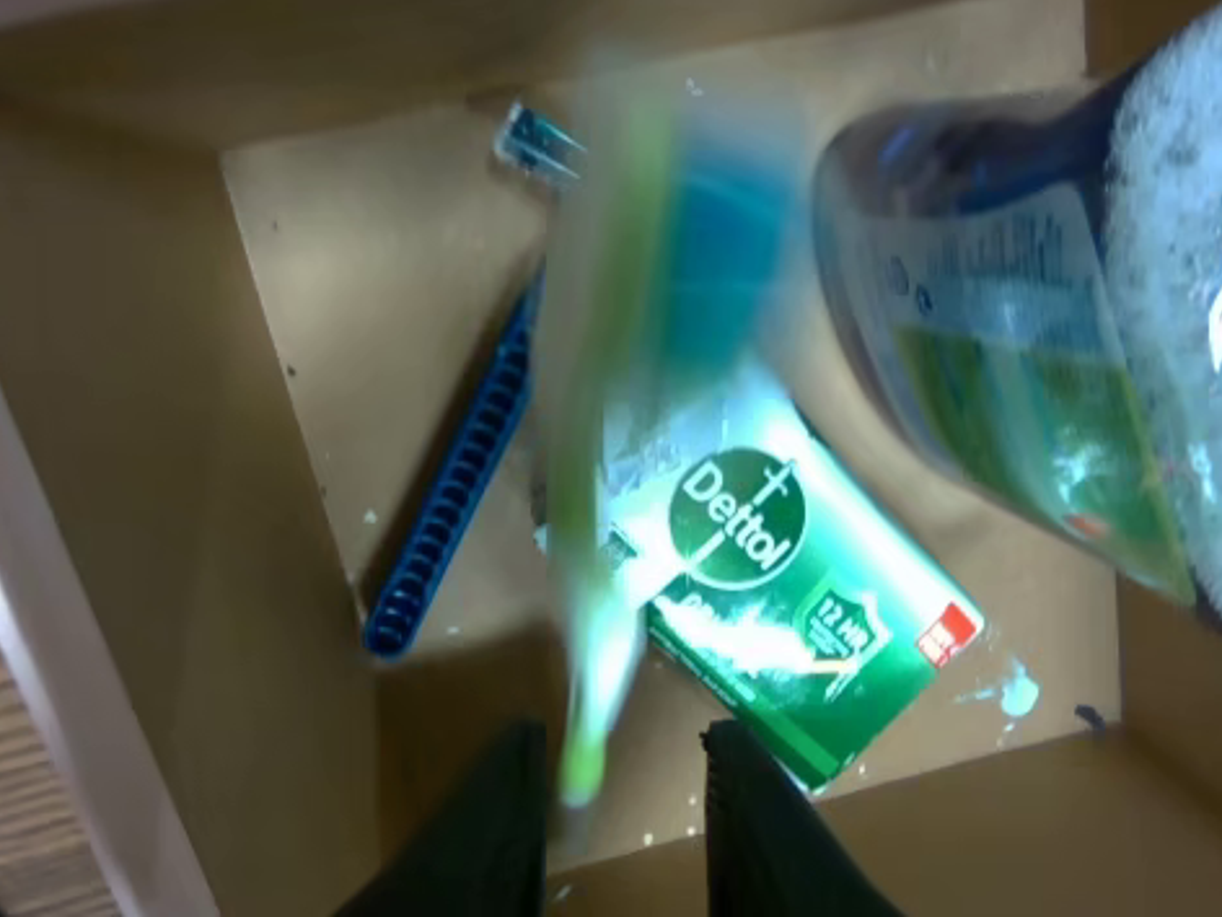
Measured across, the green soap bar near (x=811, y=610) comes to 2.0 inches.
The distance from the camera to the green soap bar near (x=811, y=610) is 6.7 inches.
